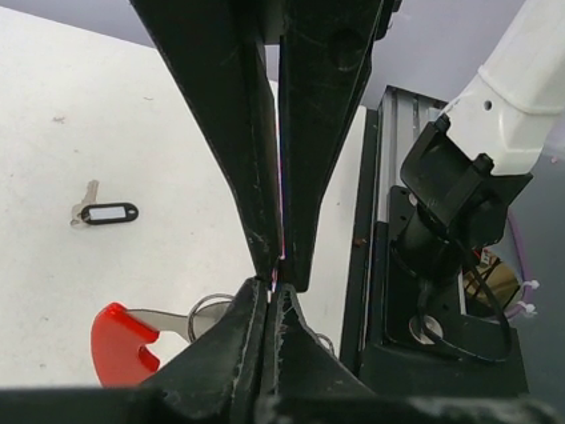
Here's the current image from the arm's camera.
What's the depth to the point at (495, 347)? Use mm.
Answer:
That's 449 mm.
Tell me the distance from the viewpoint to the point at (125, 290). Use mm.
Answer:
It's 416 mm away.
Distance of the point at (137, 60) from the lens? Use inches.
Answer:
Its depth is about 25.5 in.
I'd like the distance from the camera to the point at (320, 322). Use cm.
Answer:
Depth: 43.4 cm.
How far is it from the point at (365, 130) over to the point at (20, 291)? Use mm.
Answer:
I'd say 425 mm.
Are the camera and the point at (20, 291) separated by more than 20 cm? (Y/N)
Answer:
Y
